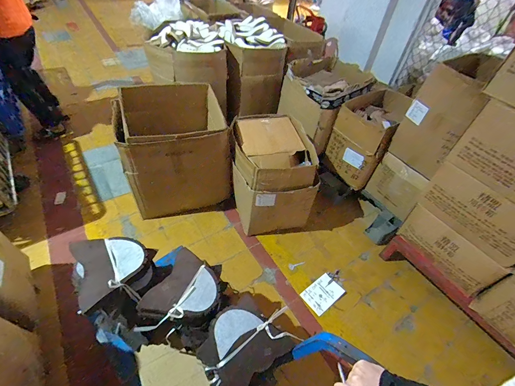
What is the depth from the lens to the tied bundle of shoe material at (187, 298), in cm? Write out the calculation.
Edges: (197, 256), (152, 343)
Actual span across the view ≈ 34.6 cm
Span in the image = √((197 - 152)² + (343 - 256)²) = 98 px
Focal length ≈ 260 px
Depth = focal length × actual span / span in the image = 260 × 34.6 / 98 = 91.8 cm
